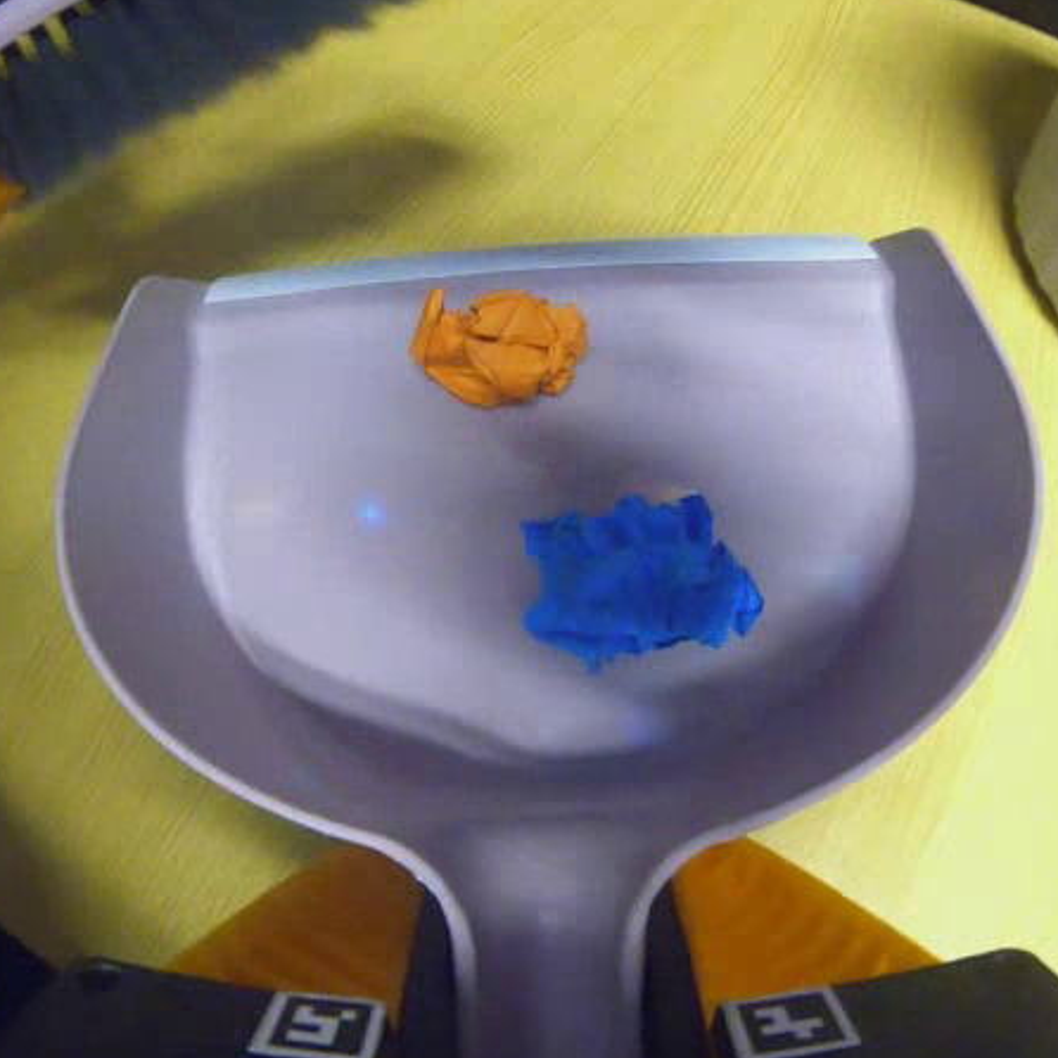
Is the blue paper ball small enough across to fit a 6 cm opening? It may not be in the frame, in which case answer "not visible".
Yes.
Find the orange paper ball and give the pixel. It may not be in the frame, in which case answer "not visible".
column 499, row 345
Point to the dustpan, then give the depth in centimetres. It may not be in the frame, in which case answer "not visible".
column 366, row 636, 16.2 cm
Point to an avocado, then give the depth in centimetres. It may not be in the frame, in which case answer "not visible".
not visible
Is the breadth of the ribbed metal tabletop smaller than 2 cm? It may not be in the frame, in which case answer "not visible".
not visible
